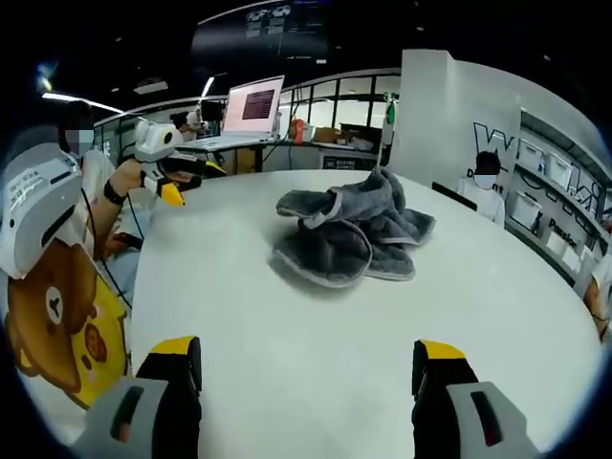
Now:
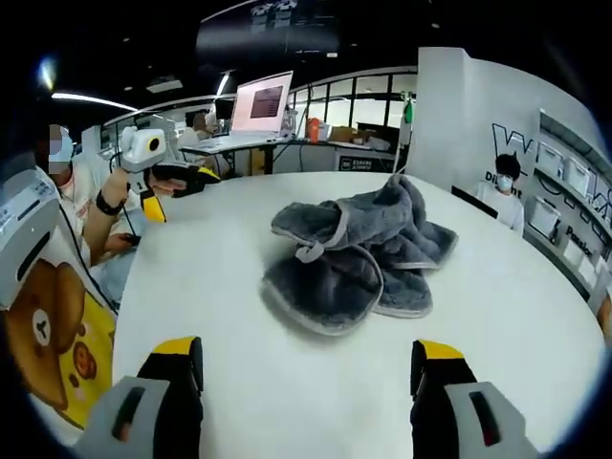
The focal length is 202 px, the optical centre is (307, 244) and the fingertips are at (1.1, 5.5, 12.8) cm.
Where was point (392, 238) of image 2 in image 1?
[377, 216]
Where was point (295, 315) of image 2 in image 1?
[303, 273]
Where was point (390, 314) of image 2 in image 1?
[379, 276]
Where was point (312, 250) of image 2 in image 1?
[315, 219]
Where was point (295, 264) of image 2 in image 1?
[297, 237]
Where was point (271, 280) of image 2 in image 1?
[279, 250]
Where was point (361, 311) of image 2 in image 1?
[356, 272]
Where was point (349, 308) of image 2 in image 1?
[345, 269]
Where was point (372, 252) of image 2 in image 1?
[361, 228]
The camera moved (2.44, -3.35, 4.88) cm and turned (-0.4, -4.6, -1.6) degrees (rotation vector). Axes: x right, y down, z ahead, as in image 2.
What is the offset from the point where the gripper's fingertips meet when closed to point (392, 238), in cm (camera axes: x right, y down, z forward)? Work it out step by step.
In image 1: (377, 216)
Lens distortion: small
Corrected for the turn = (377, 216) rotated by (0.4, 4.6, 1.6) degrees = (397, 216)
Parallax in y = 216 - 238 = -22 px
Pixels from centre = 216 - 244 = -28 px
Depth = (focal length × move down - pixels from centre × move ahead) / parallax = (202 × (-3.35) - (-28) × 4.88) / (-22) = (-676.7 - (-136.64)) / (-22) = -540.06 / (-22) = 24.5 cm
Right of the camera ≈ 11.0 cm
Down from the camera ≈ -0.7 cm
Offset = (right, down, depth) - fingertips = (11.0, -0.7, 24.5) - (1.1, 5.5, 12.8) = (9.9, -6.2, 11.7) cm
Between the fingers? no
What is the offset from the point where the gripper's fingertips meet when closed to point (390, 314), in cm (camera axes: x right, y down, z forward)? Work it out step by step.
In image 1: (379, 276)
Lens distortion: too large to triangulate
Estimated depth ≈ 20.4 cm
Right of the camera ≈ 9.3 cm
Down from the camera ≈ 7.9 cm
Offset = (right, down, depth) - fingertips = (9.3, 7.9, 20.4) - (1.1, 5.5, 12.8) = (8.2, 2.4, 7.6) cm
Between the fingers? no
